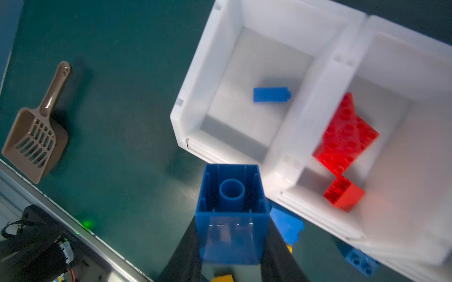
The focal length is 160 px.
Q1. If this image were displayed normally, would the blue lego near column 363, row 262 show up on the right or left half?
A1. right

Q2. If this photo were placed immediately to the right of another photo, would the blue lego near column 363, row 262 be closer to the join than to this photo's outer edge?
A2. no

